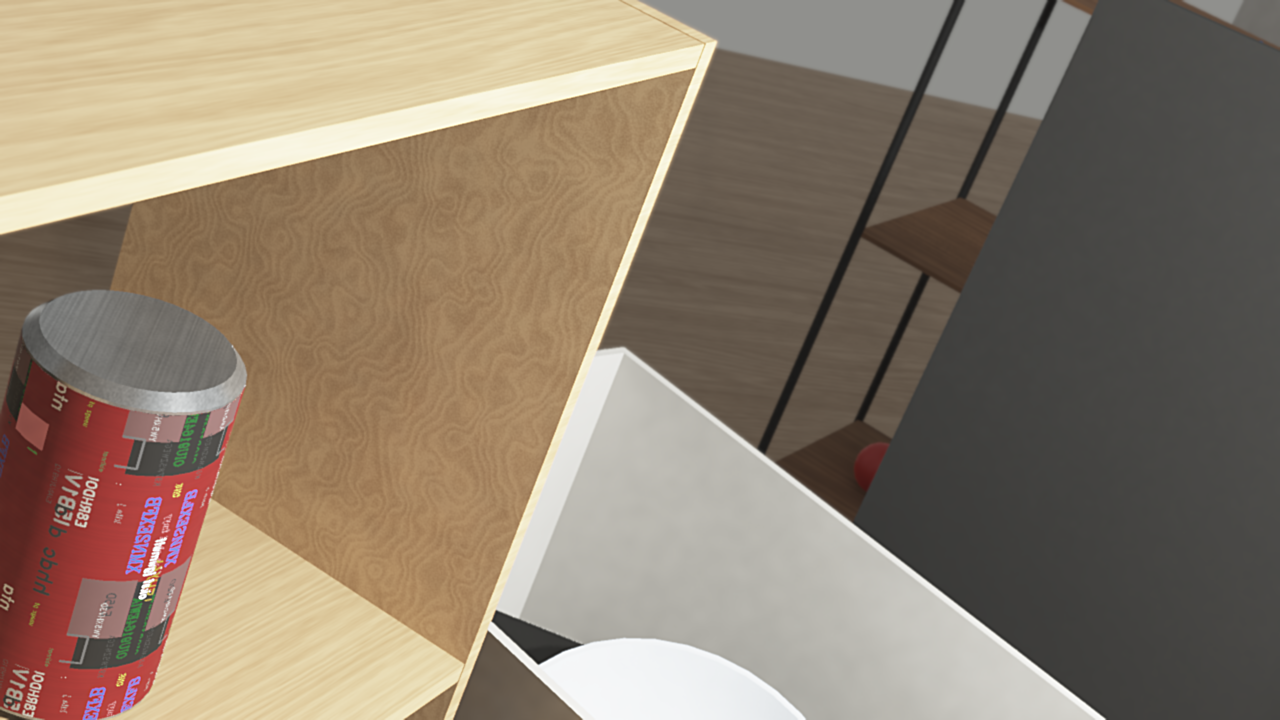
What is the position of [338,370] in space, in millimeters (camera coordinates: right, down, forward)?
(-108, 4, 706)

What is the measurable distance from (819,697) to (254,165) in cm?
64.9

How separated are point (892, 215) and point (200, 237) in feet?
15.506

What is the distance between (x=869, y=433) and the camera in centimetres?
243.3

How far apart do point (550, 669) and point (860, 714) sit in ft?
0.561

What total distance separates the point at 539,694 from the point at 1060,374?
14.81 inches

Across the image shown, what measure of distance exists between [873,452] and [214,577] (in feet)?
5.287

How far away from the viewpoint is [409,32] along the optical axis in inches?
20.45

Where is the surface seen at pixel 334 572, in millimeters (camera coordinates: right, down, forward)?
(-113, 78, 728)

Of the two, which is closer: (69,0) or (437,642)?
(69,0)

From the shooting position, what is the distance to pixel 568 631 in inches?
44.22

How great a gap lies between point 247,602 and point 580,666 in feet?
0.886

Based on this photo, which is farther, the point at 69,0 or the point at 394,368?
the point at 394,368

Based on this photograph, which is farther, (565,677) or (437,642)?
(565,677)

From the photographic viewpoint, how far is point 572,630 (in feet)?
3.678

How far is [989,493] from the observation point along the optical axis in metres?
1.055

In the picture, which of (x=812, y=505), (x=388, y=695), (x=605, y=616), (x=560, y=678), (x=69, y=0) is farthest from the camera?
(x=605, y=616)

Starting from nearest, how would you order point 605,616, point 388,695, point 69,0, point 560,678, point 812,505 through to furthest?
point 69,0
point 388,695
point 560,678
point 812,505
point 605,616

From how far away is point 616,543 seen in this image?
1.092m

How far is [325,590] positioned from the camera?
72.1 cm

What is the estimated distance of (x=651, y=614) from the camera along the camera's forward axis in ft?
3.543

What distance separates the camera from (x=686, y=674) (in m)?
0.957

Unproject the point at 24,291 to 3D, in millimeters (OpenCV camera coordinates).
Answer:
(-1036, -115, 3322)
